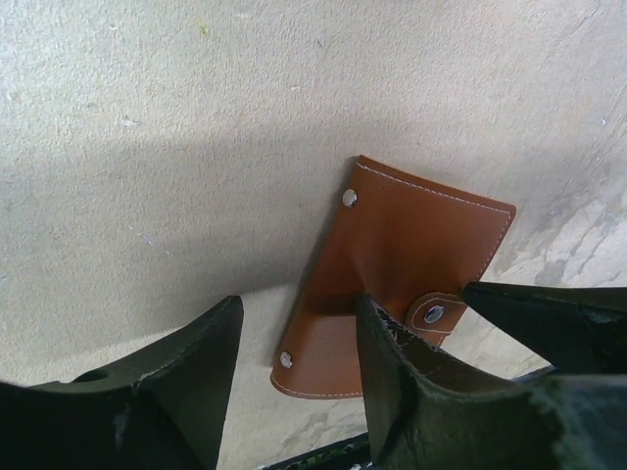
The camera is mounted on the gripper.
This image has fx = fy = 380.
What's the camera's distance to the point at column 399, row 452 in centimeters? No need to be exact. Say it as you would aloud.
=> seven centimetres
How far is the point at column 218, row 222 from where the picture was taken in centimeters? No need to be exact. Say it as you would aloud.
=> thirteen centimetres
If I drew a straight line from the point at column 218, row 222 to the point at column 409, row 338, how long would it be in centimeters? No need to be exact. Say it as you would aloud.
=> eight centimetres
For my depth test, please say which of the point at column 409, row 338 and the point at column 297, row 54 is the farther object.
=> the point at column 297, row 54
